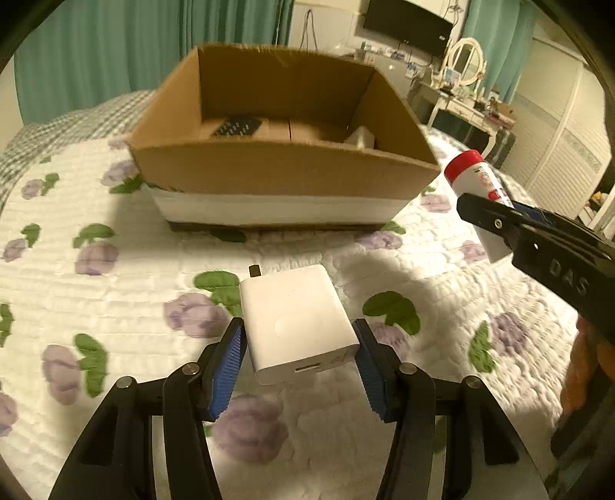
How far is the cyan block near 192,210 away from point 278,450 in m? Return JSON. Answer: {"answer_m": null}
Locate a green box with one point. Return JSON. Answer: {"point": null}
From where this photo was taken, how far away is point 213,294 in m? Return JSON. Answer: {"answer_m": 0.17}
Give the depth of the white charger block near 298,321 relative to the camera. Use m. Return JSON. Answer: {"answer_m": 0.10}
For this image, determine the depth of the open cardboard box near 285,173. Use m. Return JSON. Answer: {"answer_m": 0.14}
